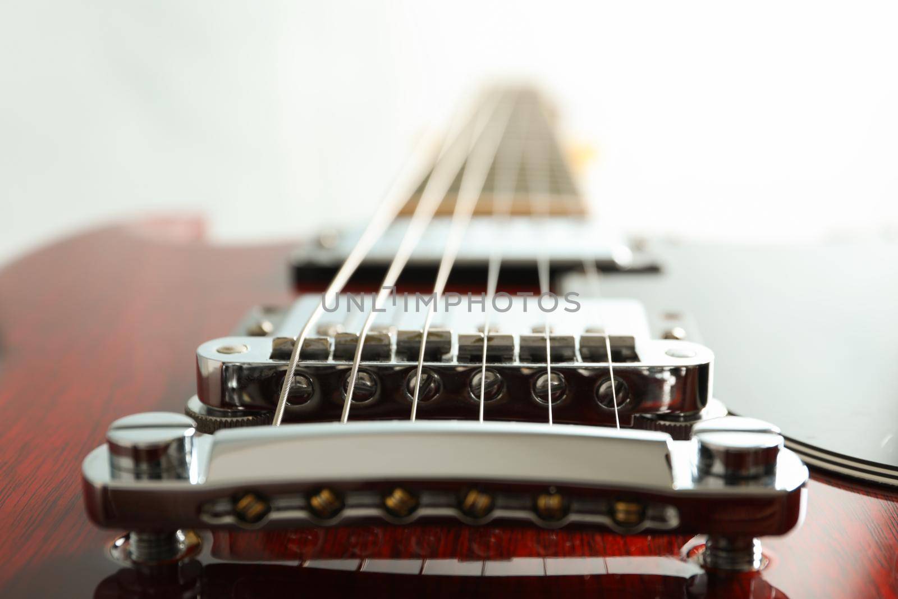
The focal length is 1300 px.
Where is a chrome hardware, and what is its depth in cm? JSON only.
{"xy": [449, 459], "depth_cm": 19.1}
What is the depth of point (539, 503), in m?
0.19
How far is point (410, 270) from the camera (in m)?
0.28
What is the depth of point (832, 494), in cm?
21.1
